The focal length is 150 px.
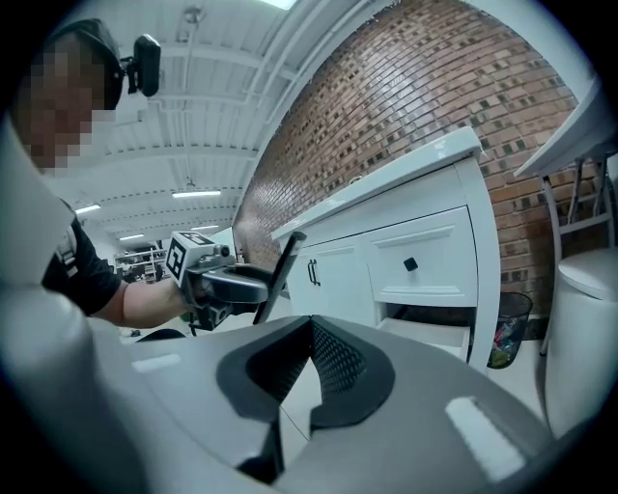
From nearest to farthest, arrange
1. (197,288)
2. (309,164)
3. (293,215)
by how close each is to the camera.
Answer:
(197,288) < (309,164) < (293,215)

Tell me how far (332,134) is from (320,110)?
35.9cm

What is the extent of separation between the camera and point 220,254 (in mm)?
223

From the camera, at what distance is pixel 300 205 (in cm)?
150.6

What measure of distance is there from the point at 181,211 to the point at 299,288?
477.3 cm

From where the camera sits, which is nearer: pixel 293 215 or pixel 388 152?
pixel 388 152

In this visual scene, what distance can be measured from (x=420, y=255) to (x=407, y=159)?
8.73 inches

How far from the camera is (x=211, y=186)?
3172mm

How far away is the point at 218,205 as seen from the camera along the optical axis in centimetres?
383.4

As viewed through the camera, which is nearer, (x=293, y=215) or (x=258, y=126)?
(x=293, y=215)

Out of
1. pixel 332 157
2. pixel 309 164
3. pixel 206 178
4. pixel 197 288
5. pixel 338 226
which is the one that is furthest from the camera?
pixel 206 178

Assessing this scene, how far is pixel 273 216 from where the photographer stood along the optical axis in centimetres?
211.9

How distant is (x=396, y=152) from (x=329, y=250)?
675mm

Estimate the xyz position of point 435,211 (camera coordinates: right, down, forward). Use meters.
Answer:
(0.277, -0.075, 0.260)

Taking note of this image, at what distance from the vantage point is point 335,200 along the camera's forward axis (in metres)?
0.458

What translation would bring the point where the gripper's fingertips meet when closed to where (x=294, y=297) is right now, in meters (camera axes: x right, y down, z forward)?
(-0.099, 0.283, 0.801)

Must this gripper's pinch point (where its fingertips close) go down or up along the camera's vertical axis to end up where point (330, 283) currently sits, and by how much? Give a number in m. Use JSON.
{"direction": "down", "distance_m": 0.104}

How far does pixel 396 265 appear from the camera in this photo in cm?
35.7

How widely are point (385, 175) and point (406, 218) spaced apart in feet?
0.385

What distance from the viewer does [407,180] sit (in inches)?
11.63

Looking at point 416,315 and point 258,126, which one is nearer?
point 416,315

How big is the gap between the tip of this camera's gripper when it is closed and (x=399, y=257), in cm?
33.9

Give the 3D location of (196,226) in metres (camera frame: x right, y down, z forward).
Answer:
(-3.775, -0.643, 4.105)

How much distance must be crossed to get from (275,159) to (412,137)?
178.2 cm

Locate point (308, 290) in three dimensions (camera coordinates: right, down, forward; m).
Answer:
(-0.010, 0.239, 0.748)

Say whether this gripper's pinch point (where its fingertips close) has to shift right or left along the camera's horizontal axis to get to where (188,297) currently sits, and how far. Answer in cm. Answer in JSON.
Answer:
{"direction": "left", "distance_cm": 17.5}

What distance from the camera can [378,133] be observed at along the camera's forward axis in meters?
0.713
